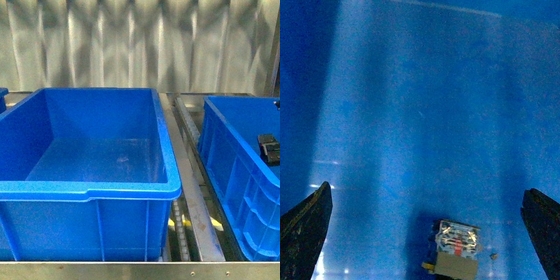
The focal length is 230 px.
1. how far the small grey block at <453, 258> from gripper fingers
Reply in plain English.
Distance from the fingertips to the small grey block at <453, 258>: 94 millimetres.
